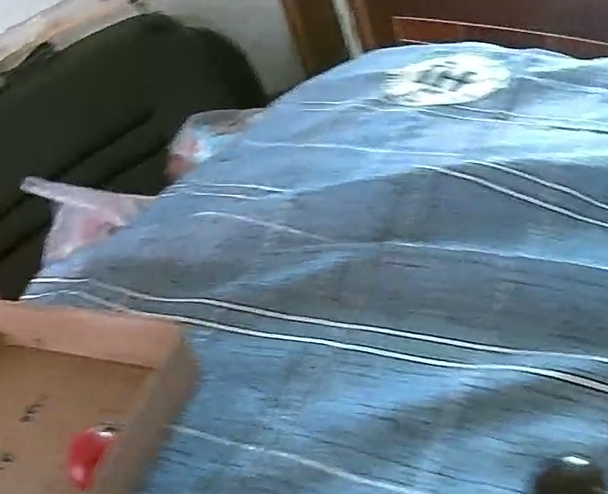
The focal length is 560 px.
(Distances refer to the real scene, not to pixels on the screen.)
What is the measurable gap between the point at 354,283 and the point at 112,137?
3.210 ft

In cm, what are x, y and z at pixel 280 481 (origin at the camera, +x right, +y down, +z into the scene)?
(-1.0, 9.8, 22.2)

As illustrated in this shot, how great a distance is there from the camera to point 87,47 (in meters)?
1.159

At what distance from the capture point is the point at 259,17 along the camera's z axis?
1.525m

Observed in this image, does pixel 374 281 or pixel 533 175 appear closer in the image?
pixel 374 281

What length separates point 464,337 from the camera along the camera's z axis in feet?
0.868

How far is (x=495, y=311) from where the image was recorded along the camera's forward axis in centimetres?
27.0

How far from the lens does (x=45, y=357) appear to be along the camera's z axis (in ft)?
1.091

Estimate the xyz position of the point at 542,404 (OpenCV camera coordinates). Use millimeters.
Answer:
(102, 62, 217)

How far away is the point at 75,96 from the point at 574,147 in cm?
102.9

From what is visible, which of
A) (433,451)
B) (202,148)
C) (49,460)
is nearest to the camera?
(433,451)

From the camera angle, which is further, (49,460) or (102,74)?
(102,74)

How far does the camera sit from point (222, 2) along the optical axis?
57.79 inches

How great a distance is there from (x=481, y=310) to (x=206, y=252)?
0.188 m

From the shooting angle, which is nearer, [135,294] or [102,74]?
[135,294]

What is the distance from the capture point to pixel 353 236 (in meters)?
0.344

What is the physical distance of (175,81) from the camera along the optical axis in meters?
1.209

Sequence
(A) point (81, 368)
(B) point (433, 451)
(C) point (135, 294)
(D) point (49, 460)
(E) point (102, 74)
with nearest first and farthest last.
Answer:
(B) point (433, 451) < (D) point (49, 460) < (A) point (81, 368) < (C) point (135, 294) < (E) point (102, 74)

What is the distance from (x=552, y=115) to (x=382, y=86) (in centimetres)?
17.5

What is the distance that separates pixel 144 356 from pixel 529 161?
267mm

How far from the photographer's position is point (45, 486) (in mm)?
245

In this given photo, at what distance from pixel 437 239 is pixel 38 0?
4.298ft

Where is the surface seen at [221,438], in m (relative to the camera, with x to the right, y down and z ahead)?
(-0.039, 0.089, 0.251)
